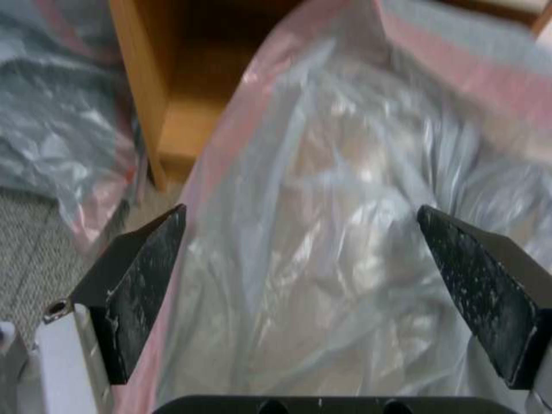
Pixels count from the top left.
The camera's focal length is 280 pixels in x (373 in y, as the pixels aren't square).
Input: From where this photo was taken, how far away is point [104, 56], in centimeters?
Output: Around 32.3 cm
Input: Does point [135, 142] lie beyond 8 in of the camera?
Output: Yes
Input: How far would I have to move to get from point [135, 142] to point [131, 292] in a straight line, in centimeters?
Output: Around 33.0 cm
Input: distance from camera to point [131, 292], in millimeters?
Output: Around 84 mm
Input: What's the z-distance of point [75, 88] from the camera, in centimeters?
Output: Around 31.9 cm
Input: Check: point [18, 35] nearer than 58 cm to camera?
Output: Yes
